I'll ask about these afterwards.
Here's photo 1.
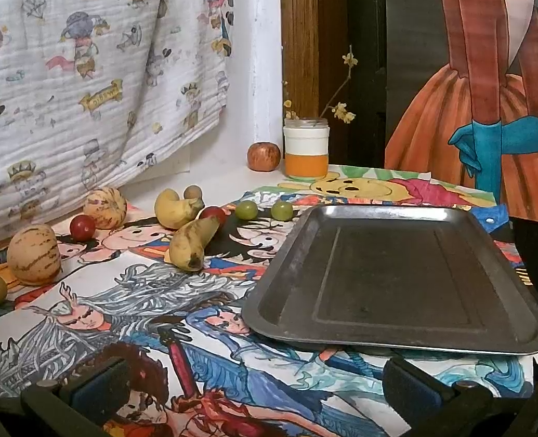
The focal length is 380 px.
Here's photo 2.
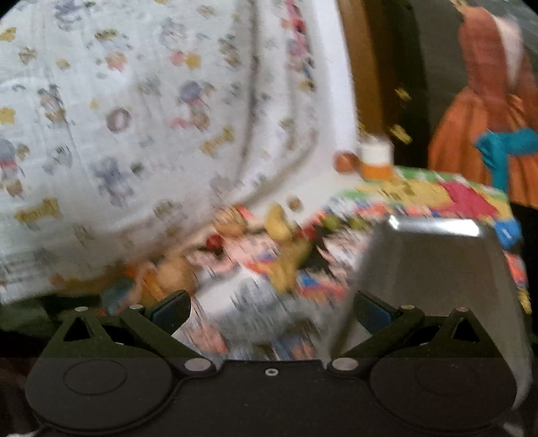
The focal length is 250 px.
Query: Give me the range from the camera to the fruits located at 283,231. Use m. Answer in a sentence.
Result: The camera sees the fruits located at 283,231 at a depth of 0.368 meters.
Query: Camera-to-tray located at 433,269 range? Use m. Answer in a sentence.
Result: The distance from the camera to the tray located at 433,269 is 0.262 meters.
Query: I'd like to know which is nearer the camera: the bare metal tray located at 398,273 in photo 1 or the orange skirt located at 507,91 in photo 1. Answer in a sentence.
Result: In the depth comparison of the bare metal tray located at 398,273 in photo 1 and the orange skirt located at 507,91 in photo 1, the closer one is the bare metal tray.
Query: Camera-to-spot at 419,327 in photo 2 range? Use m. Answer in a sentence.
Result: The spot at 419,327 in photo 2 sits 0.071 meters from the camera.
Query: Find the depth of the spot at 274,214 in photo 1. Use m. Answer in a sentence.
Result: The photo places the spot at 274,214 in photo 1 at a depth of 0.461 meters.
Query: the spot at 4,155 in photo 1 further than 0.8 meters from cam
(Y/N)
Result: N
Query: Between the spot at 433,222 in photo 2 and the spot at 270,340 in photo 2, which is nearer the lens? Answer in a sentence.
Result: In the comparison between the spot at 270,340 in photo 2 and the spot at 433,222 in photo 2, the closer to the camera is the spot at 270,340 in photo 2.
